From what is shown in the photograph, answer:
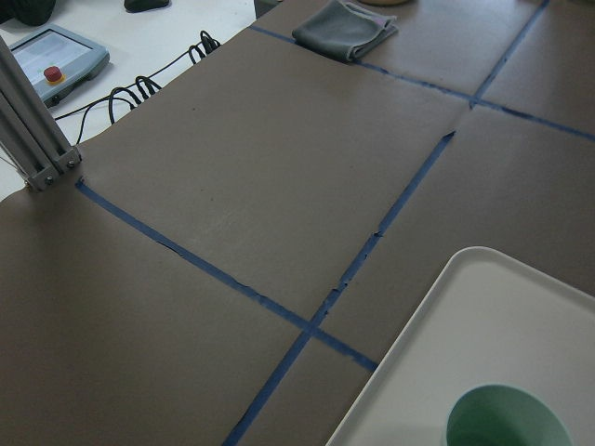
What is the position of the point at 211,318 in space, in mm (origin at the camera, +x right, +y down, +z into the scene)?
(-81, 87, 407)

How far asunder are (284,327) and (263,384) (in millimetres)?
53

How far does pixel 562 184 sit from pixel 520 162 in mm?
50

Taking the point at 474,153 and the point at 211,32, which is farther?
the point at 211,32

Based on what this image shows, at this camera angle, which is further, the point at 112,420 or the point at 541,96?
the point at 541,96

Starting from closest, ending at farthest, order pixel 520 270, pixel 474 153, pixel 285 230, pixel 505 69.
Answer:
pixel 520 270, pixel 285 230, pixel 474 153, pixel 505 69

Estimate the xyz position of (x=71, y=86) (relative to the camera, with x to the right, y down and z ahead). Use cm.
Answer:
(-41.5, -25.4, 78.9)

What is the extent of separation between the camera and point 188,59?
33.49 inches

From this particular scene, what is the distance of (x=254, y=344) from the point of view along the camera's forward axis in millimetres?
389

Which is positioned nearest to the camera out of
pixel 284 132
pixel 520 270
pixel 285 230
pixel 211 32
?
pixel 520 270

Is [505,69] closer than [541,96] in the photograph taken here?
No

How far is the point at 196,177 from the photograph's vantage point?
0.52 metres

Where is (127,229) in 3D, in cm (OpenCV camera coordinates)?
(-18.9, 0.4, 48.0)

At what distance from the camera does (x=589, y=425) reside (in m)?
0.33

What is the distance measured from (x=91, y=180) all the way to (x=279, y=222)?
0.808 ft

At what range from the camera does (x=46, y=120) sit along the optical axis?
19.19 inches

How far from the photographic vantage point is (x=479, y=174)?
0.49 meters

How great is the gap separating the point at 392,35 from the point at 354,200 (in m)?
0.34

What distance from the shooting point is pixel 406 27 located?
2.239 feet

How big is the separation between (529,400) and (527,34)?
22.72 inches

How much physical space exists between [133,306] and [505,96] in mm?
517

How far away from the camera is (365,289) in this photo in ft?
1.35

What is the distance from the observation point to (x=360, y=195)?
0.48 meters
